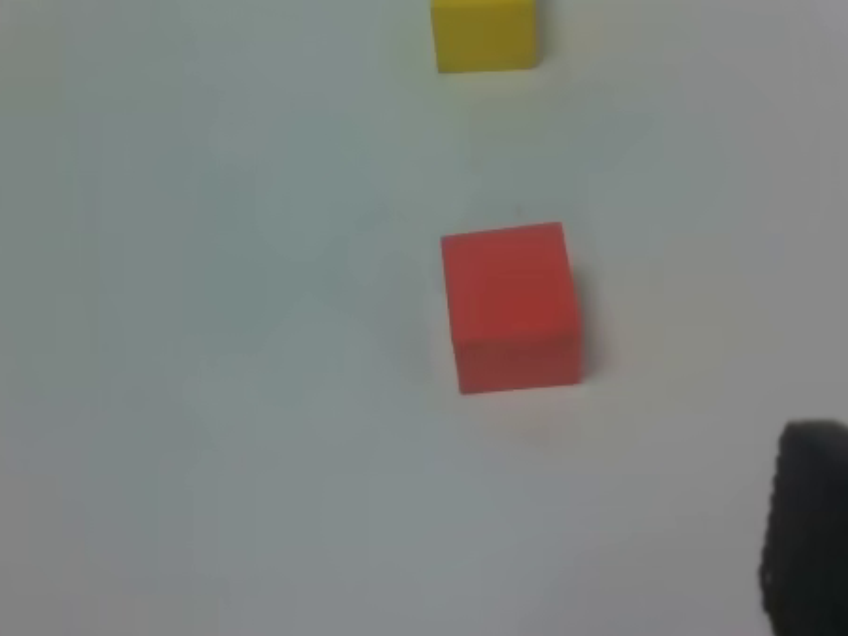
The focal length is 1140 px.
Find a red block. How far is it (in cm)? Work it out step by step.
Location: (510, 286)
Opposite edges: (503, 231), (523, 386)
Apparent size = sqrt((523 - 503)^2 + (386 - 231)^2) = 156 px
Physical size ≈ 5.2 cm
Distance = focal length * physical size / apparent size = 1140 * 5.2 / 156 = 38.0 cm
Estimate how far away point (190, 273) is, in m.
0.440
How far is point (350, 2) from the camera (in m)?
0.519
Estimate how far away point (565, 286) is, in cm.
36.5
